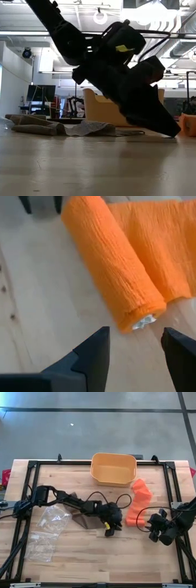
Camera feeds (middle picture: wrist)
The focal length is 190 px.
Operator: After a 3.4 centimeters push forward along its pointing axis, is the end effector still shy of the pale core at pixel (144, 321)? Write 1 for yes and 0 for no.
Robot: 0
